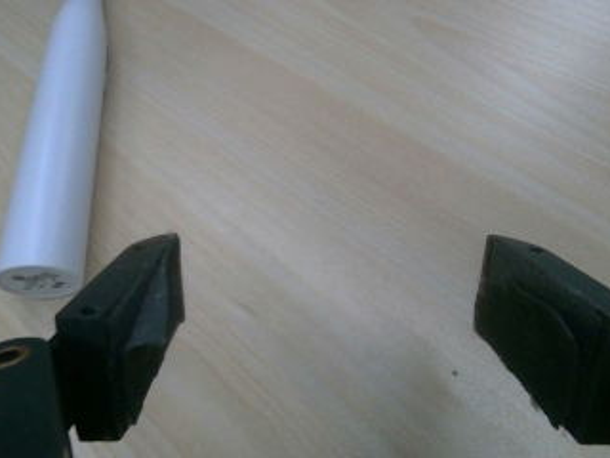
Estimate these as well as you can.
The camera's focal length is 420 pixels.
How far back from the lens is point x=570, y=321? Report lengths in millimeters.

Estimated at 70 mm.

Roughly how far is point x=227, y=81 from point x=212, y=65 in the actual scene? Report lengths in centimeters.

1.4 cm

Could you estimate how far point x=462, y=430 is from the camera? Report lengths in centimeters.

Somewhere near 12.2 cm.

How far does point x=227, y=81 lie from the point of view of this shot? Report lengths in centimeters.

The camera is 19.1 cm from point x=227, y=81.

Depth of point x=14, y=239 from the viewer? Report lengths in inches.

5.1 in, roughly.

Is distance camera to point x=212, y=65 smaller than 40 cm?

Yes.

